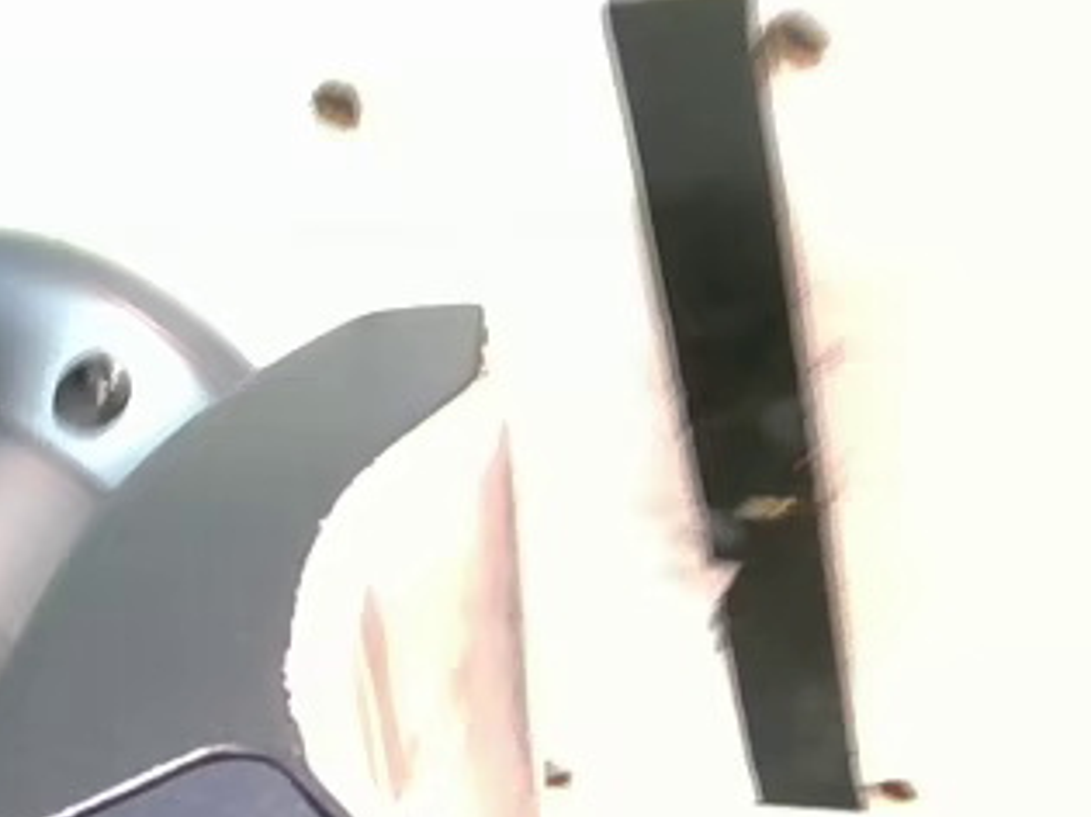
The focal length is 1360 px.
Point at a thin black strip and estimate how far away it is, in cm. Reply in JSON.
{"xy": [694, 102], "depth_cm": 17.7}
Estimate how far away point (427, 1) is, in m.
0.180
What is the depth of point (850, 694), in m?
0.228
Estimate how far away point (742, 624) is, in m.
0.226
